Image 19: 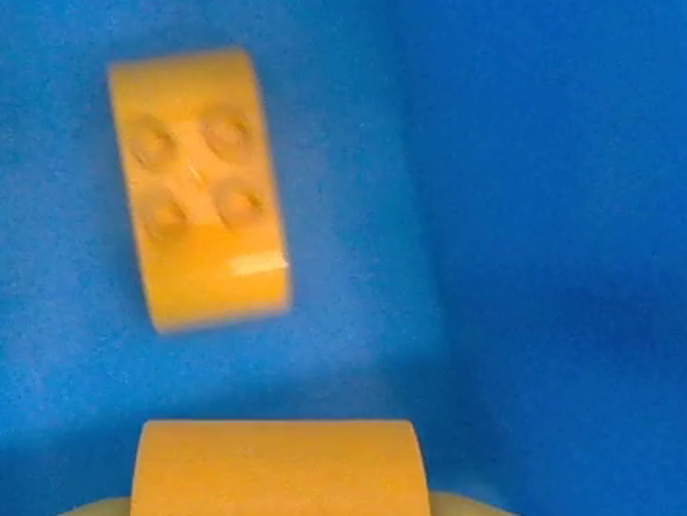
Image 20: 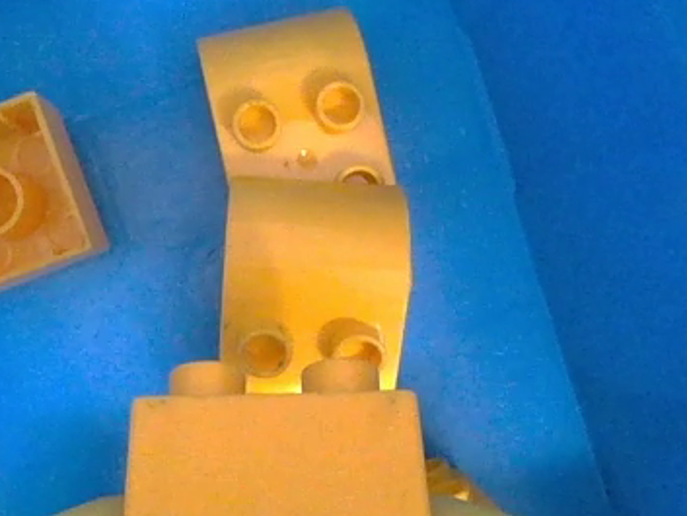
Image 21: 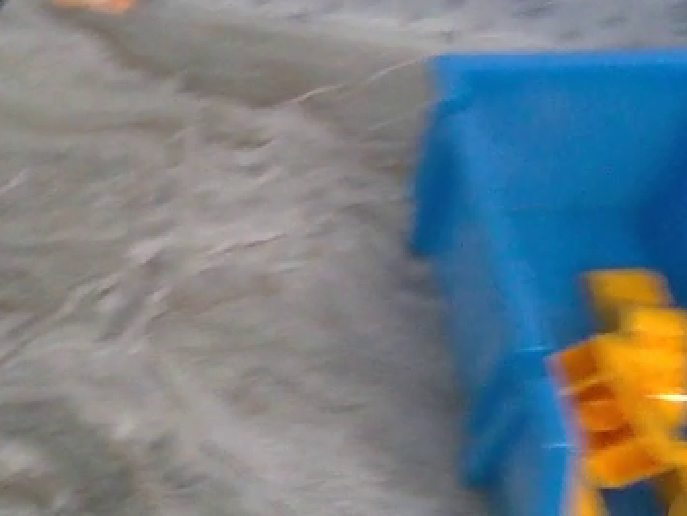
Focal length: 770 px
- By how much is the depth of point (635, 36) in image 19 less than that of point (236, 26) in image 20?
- 6cm
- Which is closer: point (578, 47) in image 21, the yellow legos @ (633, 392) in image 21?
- the yellow legos @ (633, 392) in image 21
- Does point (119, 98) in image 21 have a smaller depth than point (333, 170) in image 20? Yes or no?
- no
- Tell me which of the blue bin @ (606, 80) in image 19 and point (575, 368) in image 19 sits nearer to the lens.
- the blue bin @ (606, 80) in image 19
